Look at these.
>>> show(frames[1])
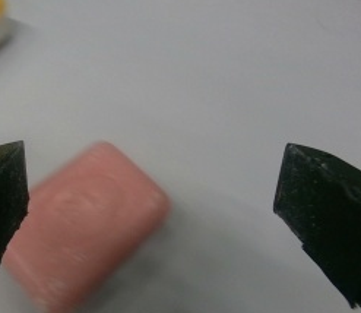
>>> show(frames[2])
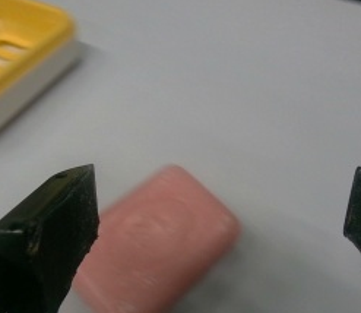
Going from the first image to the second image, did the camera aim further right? No.
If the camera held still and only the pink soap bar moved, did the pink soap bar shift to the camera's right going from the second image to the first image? No.
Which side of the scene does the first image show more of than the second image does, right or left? Right.
